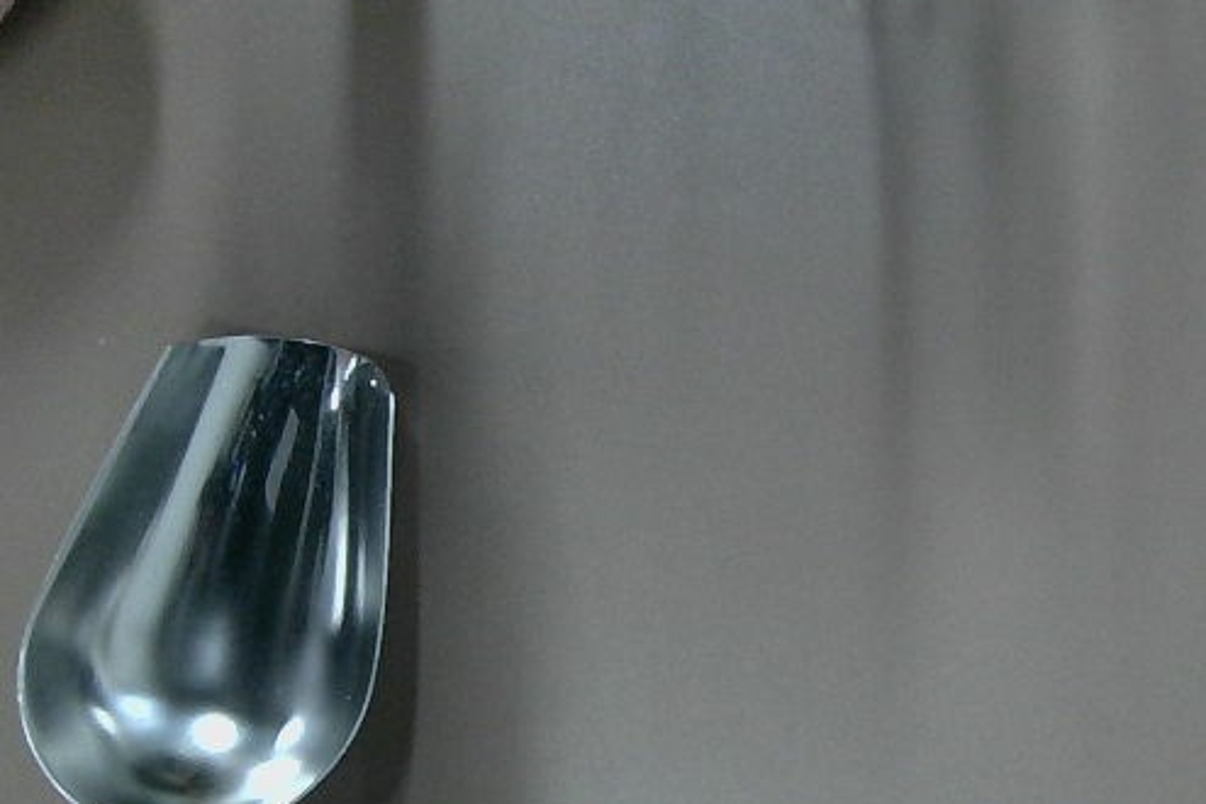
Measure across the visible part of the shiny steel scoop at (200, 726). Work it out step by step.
Actual size ~ 7.9 cm
Edge pixels: (22, 645), (321, 782)
Size in pixels = sqrt((321 - 22)**2 + (782 - 645)**2) = 329 px
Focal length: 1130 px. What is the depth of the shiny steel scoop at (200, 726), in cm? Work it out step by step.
Distance = focal length * actual size / size in pixels = 1130 * 7.9 / 329 = 27.1 cm
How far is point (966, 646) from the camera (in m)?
0.31
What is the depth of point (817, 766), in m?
0.31
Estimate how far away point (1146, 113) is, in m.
0.31
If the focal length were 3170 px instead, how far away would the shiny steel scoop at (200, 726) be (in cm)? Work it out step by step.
Distance = focal length * actual size / size in pixels = 3170 * 7.9 / 329 = 76.1 cm
